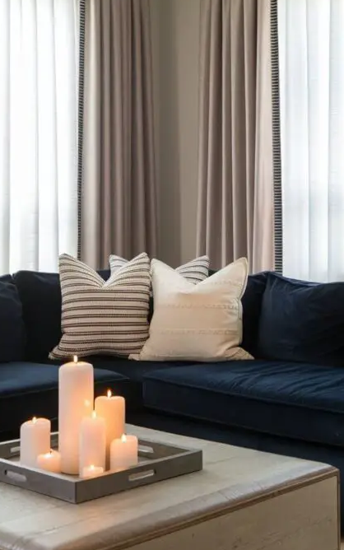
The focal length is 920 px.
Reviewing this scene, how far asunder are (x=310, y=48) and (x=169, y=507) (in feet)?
10.5

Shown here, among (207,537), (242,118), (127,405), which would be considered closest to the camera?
(207,537)

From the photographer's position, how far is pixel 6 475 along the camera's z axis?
2.44 m

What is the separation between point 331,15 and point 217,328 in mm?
1843

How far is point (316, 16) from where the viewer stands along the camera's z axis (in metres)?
4.79

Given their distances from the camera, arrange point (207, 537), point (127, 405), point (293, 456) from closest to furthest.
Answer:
point (207, 537) → point (293, 456) → point (127, 405)

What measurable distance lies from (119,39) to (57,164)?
868 millimetres

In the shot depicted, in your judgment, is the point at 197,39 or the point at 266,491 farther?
the point at 197,39

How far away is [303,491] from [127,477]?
51cm

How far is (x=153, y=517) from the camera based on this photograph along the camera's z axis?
7.19ft

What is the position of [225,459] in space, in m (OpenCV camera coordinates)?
(0.16, 0.53, 2.68)

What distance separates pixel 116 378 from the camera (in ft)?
12.5

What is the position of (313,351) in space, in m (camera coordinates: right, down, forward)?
(0.59, 0.32, 3.87)

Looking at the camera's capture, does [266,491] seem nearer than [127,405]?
Yes

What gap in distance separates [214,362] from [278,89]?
5.75 feet

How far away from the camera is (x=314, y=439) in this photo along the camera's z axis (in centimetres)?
316

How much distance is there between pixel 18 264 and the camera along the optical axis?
4.95 metres

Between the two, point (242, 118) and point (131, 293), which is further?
point (242, 118)

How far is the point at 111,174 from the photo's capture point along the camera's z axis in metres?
5.37

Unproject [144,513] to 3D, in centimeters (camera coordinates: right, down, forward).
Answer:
(-7, 56, 221)

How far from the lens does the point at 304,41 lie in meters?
4.86

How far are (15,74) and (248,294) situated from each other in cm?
182

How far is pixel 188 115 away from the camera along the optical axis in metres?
5.57
